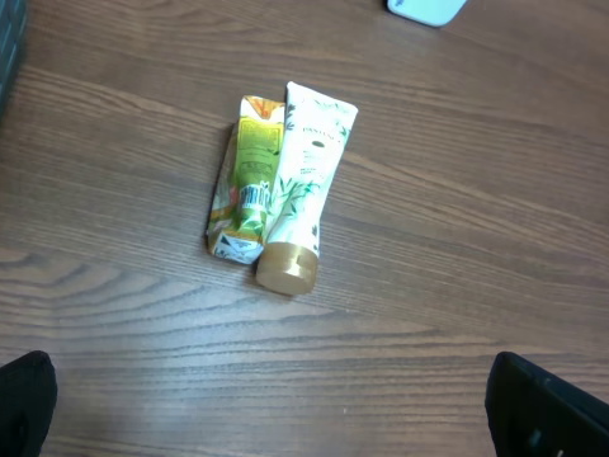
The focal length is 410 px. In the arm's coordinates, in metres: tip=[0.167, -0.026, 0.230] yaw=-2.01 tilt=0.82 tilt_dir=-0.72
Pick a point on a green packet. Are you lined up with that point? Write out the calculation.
Green packet: at (241, 202)
Going straight down, the gripper lands at: (170, 368)
Error right in the picture ≈ 0.038 m
Error up in the picture ≈ 0.119 m
Picture right, in the arm's axes = (cos(yaw), sin(yaw)) = (cos(-2.01), sin(-2.01)) = (-0.425, -0.905)
Picture up, in the arm's axes = (-sin(yaw), cos(yaw)) = (0.905, -0.425)
Move = error right × picture right + error up × picture up = 0.038 × (-0.425, -0.905) + 0.119 × (0.905, -0.425) = (0.092, -0.085) m
Target = tip + move = (0.167, -0.026) + (0.092, -0.085) = (0.259, -0.111) m
Distance to move = √(0.092² + (-0.085)²) = 0.125 m
Lined up (within 0.02 m)? 0.125 ≥ 0.02, so no
